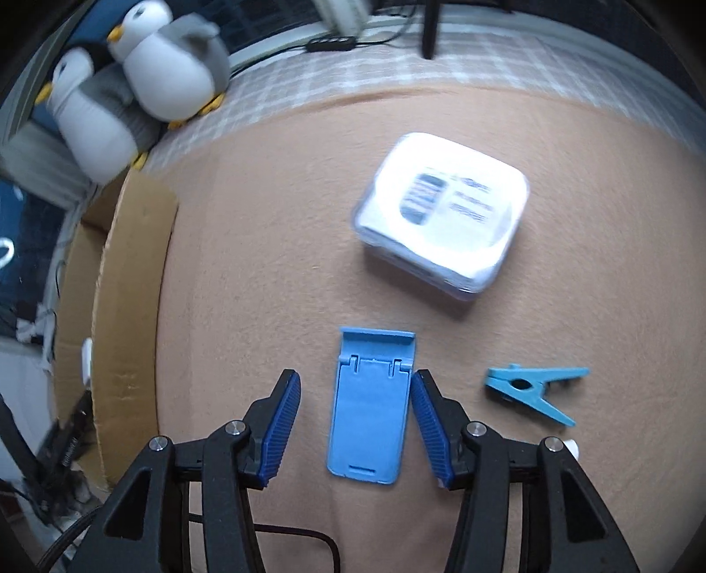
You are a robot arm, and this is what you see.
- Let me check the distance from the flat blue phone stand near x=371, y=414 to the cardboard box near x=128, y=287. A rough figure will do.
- about 18 cm
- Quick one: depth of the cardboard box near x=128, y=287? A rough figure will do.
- about 15 cm
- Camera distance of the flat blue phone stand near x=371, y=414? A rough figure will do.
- about 12 cm
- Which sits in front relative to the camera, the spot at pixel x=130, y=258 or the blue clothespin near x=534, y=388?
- the blue clothespin near x=534, y=388
